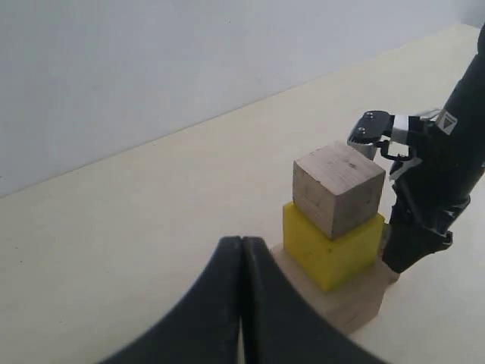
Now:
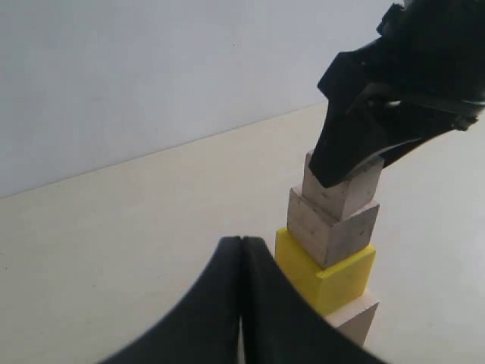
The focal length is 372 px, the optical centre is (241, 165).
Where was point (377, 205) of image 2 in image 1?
[383, 172]
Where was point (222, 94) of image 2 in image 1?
[223, 73]
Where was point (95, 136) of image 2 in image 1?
[99, 125]
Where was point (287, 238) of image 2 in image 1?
[294, 212]
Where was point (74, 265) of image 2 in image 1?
[88, 253]
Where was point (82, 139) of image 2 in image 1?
[87, 128]
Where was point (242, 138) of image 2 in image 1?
[247, 117]
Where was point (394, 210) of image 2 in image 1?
hidden
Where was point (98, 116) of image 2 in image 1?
[100, 104]
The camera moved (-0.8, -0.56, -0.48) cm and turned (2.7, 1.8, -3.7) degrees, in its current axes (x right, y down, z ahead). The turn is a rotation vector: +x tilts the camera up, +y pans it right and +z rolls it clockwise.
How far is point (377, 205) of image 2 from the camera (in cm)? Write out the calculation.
Match in image 1: (383, 172)
Lens distortion: small
Without the rotation = (383, 172) rotated by (-2.7, -1.8, 3.7) degrees = (369, 198)
Shift in x = 369 - 377 = -8 px, too small to triangulate
Depth ≈ 29.2 cm
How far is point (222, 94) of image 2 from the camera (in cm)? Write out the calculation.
Match in image 1: (223, 73)
Lens distortion: small
Without the rotation = (223, 73) rotated by (-2.7, -1.8, 3.7) degrees = (217, 90)
Shift in x = 217 - 222 = -5 px, too small to triangulate
Depth ≈ 69.6 cm
